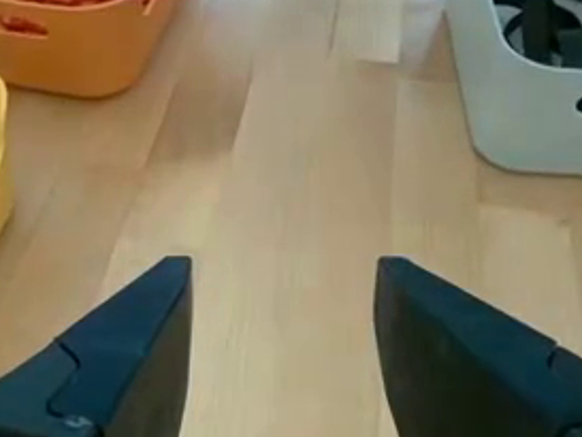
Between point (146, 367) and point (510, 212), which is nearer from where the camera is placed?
point (146, 367)

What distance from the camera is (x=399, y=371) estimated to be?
0.319ft

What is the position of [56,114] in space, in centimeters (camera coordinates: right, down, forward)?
(-14.6, -6.5, 41.3)

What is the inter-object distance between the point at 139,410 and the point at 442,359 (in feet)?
0.119

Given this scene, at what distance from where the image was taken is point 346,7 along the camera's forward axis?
1.634 feet

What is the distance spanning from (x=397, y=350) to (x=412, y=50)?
0.403m

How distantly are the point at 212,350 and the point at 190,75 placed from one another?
19.6 centimetres

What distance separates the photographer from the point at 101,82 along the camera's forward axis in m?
0.408

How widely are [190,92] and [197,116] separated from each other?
0.071 feet

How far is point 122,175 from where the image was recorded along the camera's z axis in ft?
1.267

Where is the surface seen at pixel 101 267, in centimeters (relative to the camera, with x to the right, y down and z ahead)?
(-9.7, 2.5, 34.7)

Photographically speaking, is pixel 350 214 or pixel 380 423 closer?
pixel 380 423

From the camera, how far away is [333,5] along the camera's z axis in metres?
0.499

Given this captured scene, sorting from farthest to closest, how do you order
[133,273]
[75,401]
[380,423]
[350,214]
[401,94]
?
[401,94]
[350,214]
[133,273]
[380,423]
[75,401]

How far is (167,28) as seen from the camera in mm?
471

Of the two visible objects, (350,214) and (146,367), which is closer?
(146,367)

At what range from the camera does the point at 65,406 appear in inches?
2.35

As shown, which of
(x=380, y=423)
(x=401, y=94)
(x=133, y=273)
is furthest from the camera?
(x=401, y=94)

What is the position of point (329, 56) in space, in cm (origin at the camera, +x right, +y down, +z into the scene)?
(2.5, -10.9, 46.2)

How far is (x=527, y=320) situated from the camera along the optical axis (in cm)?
34.6

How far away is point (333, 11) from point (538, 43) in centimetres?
14.0

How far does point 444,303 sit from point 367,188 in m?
0.305

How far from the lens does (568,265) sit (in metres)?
0.368
